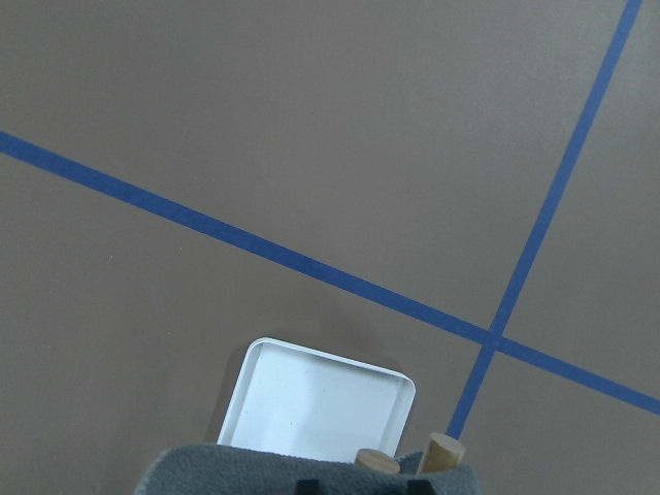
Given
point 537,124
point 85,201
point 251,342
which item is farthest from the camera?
point 537,124

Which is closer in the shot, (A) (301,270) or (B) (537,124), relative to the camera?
(A) (301,270)

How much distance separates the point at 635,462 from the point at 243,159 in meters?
0.35

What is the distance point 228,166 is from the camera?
0.27m

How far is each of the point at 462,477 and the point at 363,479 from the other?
0.04m

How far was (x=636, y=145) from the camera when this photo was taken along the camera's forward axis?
32.0 cm

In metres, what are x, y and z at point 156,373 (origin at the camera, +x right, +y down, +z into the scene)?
(-0.097, 0.069, 0.268)

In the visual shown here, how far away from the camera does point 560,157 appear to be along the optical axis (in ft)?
1.01

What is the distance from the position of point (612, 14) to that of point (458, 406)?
0.890 feet

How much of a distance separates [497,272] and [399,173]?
9.1cm

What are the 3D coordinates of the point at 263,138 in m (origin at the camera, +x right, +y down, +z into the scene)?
(-0.037, -0.062, 0.268)

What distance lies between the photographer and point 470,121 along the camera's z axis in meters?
0.29

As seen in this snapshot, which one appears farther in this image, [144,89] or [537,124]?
[537,124]

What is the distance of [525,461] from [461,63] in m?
0.26

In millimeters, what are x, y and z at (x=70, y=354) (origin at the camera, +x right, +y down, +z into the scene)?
(-140, 56, 258)

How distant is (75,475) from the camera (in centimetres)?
26.5

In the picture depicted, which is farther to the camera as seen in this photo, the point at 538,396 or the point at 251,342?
the point at 538,396

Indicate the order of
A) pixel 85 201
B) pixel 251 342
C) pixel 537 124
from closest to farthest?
pixel 85 201 < pixel 251 342 < pixel 537 124

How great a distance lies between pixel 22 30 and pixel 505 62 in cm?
26.8

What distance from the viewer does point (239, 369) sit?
278mm

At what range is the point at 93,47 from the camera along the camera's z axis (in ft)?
0.81

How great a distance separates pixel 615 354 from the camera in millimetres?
333

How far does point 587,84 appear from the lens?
0.31m
